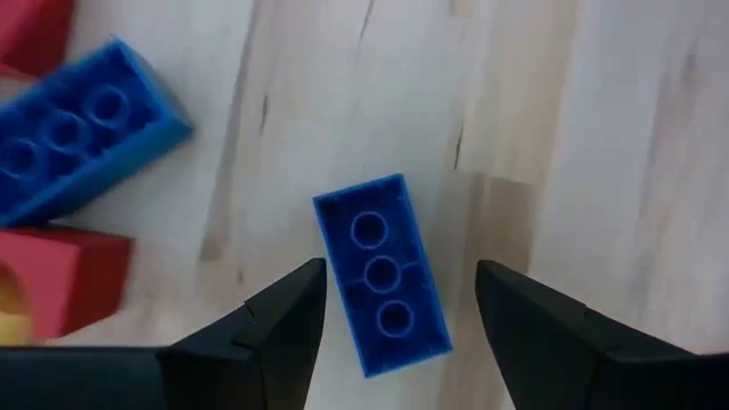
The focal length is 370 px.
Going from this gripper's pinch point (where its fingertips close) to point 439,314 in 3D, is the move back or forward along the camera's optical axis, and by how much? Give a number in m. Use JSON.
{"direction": "forward", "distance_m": 0.018}

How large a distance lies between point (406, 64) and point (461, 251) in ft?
0.263

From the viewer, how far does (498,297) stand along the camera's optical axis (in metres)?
0.088

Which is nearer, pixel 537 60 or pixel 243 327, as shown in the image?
pixel 243 327

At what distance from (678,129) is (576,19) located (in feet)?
0.215

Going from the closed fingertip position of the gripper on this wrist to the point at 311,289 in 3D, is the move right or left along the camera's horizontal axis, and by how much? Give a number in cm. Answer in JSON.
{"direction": "left", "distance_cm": 2.3}

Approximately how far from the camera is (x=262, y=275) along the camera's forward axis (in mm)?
146

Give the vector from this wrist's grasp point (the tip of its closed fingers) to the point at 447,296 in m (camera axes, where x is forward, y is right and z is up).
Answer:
(0.042, 0.022, -0.017)

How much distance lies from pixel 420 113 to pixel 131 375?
136 millimetres

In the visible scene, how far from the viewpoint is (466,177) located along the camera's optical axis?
0.153 meters

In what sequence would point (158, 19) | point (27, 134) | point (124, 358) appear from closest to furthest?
point (124, 358) → point (27, 134) → point (158, 19)

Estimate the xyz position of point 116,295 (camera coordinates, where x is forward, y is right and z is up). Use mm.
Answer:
(136, -94, -33)

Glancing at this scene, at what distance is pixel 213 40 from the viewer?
0.146 meters

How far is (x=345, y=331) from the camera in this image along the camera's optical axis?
148 millimetres

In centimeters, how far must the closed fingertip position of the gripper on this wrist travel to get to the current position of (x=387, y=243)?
2.2

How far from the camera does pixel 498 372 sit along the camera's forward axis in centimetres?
15.2

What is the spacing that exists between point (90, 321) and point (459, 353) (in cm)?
13.7

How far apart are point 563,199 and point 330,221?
0.099m

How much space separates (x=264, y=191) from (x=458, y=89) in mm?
90

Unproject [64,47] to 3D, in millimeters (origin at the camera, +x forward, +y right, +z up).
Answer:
(138, -115, 61)

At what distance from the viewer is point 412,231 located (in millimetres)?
130

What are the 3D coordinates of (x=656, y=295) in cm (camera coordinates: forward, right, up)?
(15.8, 12.5, -3.8)

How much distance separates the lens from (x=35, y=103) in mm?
119

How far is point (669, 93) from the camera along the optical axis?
0.160 meters

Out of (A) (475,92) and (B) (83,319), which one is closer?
(B) (83,319)

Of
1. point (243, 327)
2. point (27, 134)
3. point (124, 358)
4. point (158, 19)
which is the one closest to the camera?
point (124, 358)

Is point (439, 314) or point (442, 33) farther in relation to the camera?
point (442, 33)
